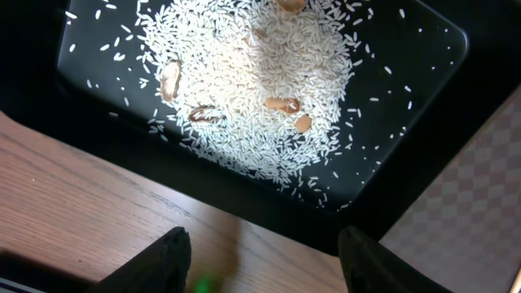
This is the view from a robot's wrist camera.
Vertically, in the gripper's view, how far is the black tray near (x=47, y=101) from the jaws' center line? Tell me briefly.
Jog 21 millimetres up.
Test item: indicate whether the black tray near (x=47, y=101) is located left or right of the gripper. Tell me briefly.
Confirmed: left.
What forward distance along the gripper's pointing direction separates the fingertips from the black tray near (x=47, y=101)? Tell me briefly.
Still 103 millimetres.
